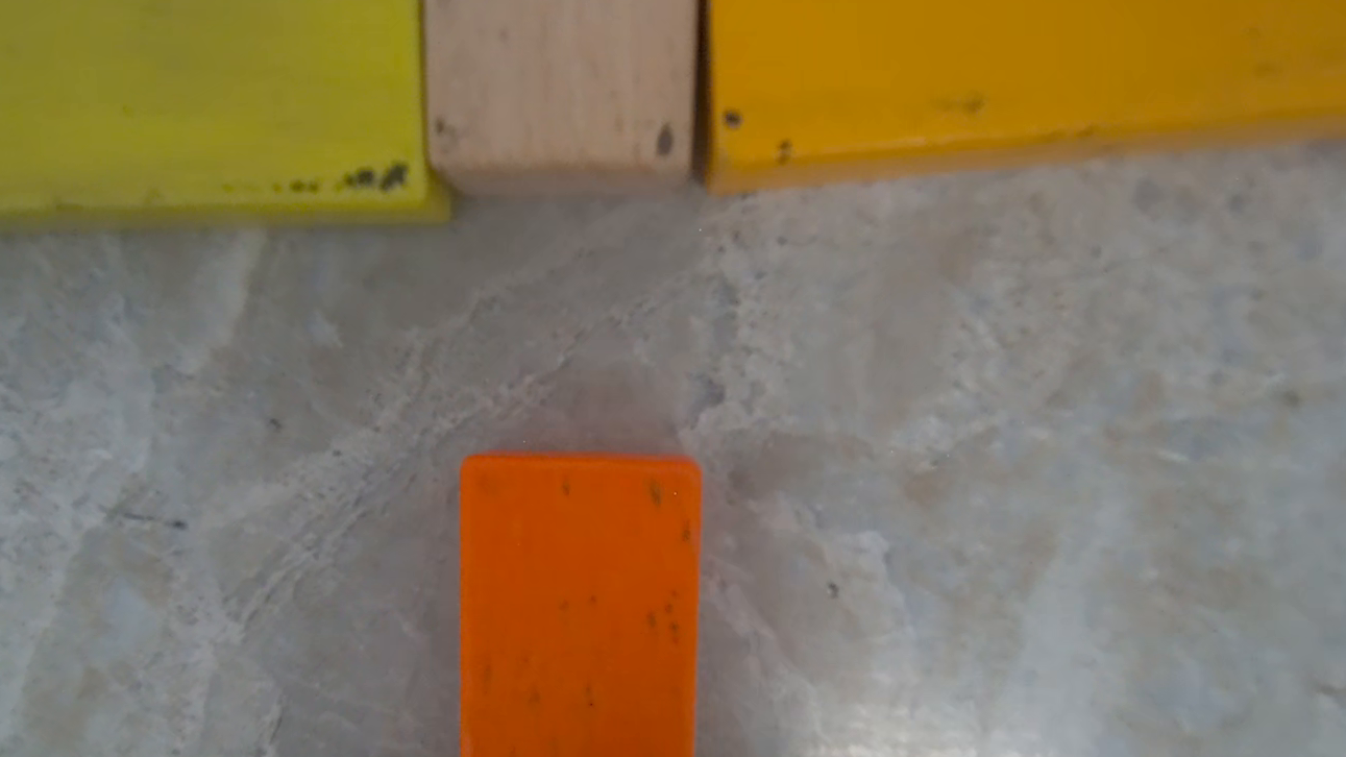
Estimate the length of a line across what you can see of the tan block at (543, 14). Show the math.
Actual size ≈ 2.9 cm
Edges: (423, 14), (698, 14)
Size in pixels = 698 - 423 = 275 px
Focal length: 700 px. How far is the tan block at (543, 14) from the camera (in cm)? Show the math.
Depth = focal length × actual size / size in pixels = 700 × 2.9 / 275 = 7.4 cm
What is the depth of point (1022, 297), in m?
0.089
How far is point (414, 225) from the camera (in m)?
0.093
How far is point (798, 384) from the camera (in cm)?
9.3
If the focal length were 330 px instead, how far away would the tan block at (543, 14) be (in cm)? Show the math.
Depth = focal length × actual size / size in pixels = 330 × 2.9 / 275 = 3.5 cm
